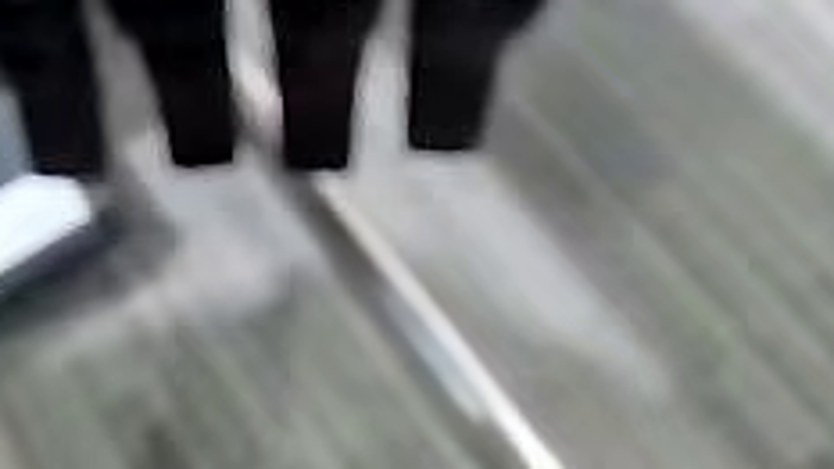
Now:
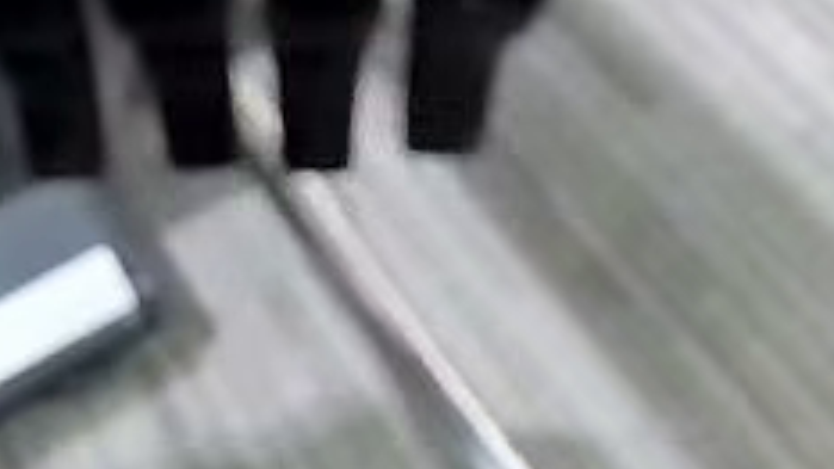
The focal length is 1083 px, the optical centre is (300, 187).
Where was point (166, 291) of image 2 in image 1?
[127, 202]
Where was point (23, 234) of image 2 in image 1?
out of view
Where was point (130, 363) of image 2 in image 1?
[95, 273]
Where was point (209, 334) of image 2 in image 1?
[172, 244]
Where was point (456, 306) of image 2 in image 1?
[414, 206]
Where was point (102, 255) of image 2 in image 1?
hidden
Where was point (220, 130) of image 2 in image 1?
on the gripper
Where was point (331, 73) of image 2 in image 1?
on the gripper
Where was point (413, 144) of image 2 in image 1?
on the gripper
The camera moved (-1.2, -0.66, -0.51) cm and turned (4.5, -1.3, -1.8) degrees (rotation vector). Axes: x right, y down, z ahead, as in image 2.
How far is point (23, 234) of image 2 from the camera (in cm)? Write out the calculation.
Same point in image 1: out of view, so can't triangulate
Depth ≈ 57.5 cm
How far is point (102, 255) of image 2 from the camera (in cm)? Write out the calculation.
Same point in image 1: hidden, so can't triangulate
Depth ≈ 56.8 cm
